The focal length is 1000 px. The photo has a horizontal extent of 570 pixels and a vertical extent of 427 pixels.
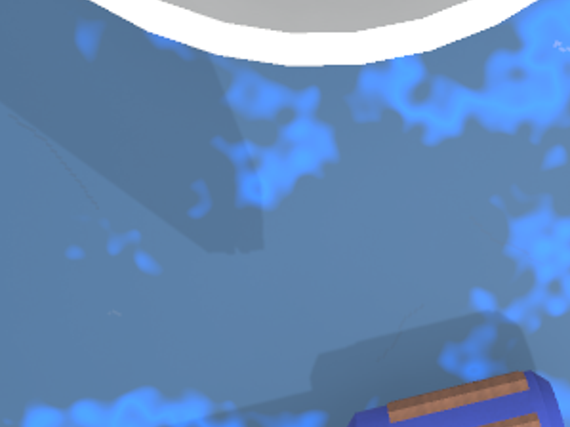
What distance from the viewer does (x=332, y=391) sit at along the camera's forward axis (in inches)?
8.49

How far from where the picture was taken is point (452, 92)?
0.655 ft

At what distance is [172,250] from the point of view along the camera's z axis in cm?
21.0

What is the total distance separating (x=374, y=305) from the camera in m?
0.211
